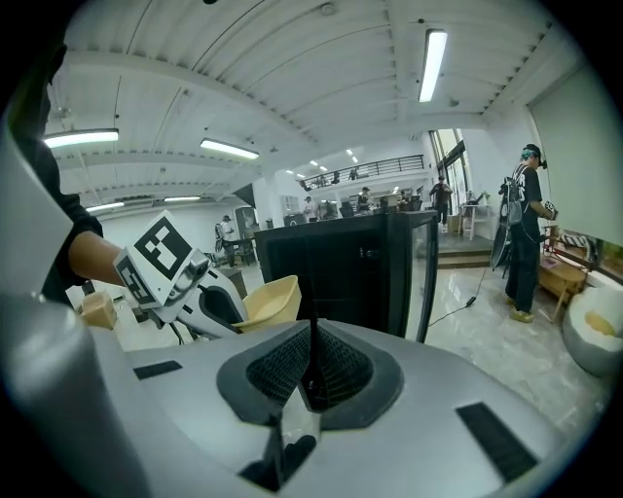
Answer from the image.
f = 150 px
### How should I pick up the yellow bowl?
Grip its rim and keep it level.

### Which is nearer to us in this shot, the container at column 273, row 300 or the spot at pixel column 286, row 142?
The container at column 273, row 300.

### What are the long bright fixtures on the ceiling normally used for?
They are used to light up the room.

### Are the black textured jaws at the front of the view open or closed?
They look closed or nearly closed, with their tips almost together.

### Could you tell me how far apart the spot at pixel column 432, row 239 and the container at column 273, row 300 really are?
59 centimetres.

